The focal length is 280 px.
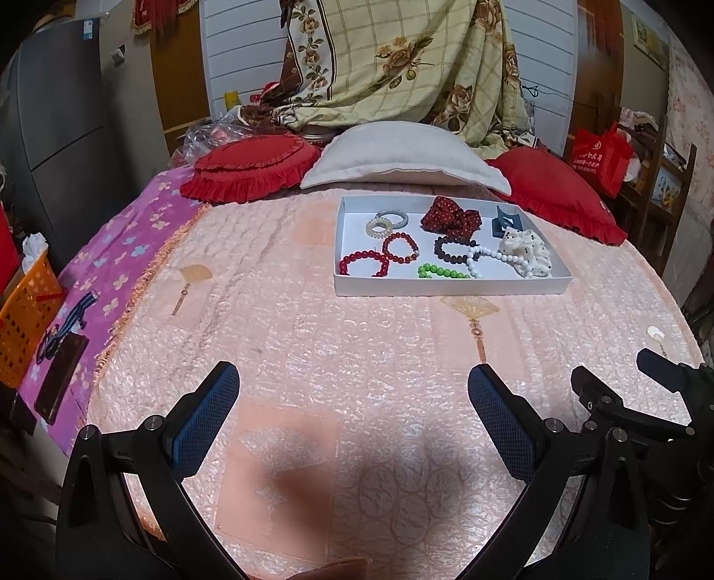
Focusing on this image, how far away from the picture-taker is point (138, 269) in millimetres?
388

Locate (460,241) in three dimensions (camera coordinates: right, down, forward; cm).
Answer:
(16.4, -7.8, 39.5)

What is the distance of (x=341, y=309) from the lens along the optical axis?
0.313 m

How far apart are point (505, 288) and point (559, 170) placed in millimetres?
461

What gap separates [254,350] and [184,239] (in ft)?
1.041

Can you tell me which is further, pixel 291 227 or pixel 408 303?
pixel 291 227

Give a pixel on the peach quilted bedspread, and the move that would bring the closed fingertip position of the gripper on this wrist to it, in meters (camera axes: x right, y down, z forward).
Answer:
(357, 357), offset (0.004, 0.030, 0.137)

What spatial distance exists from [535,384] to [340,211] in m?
0.365

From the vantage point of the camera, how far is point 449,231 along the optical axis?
1.335ft

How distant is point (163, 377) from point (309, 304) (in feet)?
0.640

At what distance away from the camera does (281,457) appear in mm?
195

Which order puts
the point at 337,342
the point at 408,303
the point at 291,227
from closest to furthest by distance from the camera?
the point at 337,342 < the point at 408,303 < the point at 291,227

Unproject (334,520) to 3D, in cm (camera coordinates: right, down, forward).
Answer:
(-1.5, 17.5, 15.7)

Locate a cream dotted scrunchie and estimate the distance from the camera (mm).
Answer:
(527, 252), 333 mm

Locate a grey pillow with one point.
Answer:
(402, 154)

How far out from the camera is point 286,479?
0.595ft

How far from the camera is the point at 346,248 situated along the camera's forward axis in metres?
0.395

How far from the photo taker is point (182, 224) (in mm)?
489

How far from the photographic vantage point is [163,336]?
0.934ft

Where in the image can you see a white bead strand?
[484, 257]

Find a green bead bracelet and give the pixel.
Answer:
[442,271]

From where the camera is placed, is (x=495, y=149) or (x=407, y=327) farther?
(x=495, y=149)

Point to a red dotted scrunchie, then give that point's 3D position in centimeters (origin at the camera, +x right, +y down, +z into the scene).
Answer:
[451, 219], at (15.0, -11.2, 39.2)
